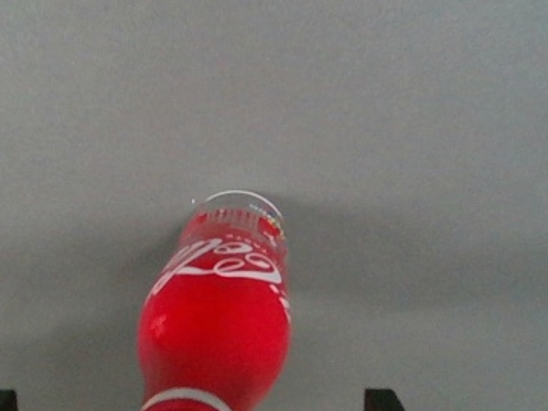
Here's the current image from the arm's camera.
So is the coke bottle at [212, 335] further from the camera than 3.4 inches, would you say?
yes
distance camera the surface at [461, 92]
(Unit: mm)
Approximately 287 millimeters.
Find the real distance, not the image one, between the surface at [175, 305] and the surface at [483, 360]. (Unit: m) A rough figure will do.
approx 0.21 meters
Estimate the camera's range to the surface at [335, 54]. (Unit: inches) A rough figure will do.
Looks like 11 inches.
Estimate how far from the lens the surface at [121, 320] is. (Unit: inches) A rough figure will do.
12 inches or so.
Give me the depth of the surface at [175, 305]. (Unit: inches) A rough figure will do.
The depth is 7 inches.
